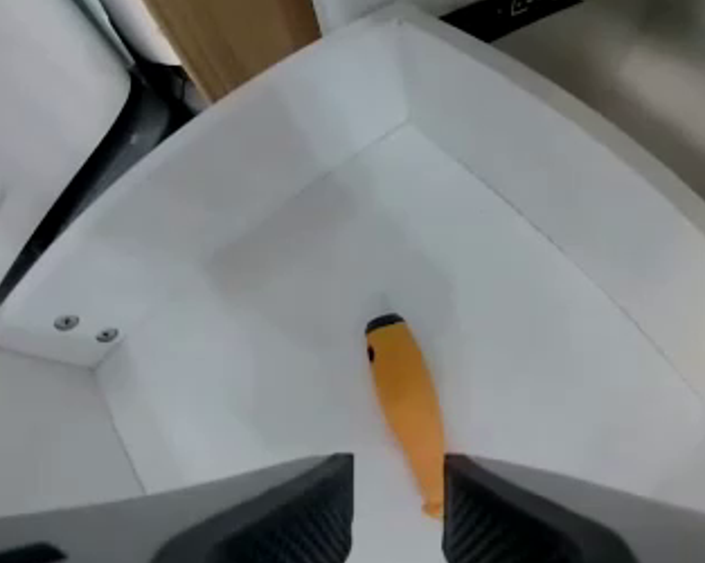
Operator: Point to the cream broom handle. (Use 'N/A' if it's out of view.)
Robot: N/A
Operator: Can you tell how much farther the camera is from point [208, 70] than from the orange handle at [404, 413]? [inches]
(Use 'N/A' if it's out of view.)
Robot: 4.6 in
